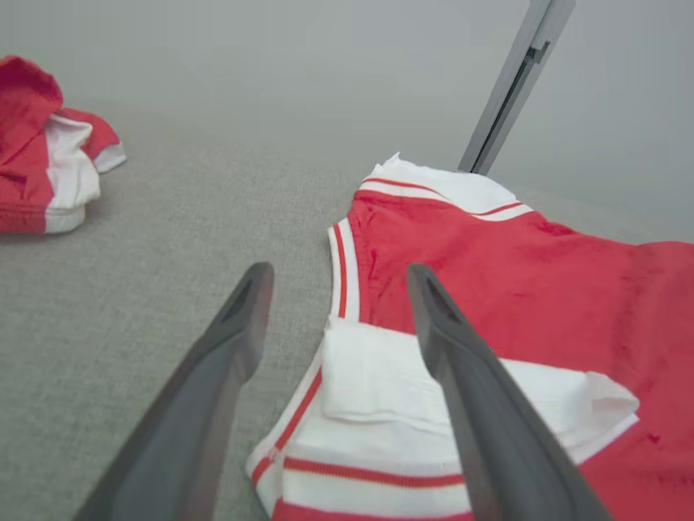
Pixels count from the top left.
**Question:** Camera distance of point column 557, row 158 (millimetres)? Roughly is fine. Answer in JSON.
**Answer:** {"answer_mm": 683}

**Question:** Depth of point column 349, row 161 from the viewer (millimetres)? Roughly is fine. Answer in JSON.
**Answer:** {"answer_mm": 355}

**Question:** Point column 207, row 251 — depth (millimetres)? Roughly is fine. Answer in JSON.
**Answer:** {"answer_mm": 208}

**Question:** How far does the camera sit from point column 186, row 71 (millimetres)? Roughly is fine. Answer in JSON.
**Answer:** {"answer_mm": 618}

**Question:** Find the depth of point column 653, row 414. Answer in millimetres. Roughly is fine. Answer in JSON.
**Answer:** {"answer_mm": 169}

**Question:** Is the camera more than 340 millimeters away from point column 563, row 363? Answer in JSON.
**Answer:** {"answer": false}

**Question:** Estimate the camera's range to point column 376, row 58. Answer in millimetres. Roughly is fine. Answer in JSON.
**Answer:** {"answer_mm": 591}

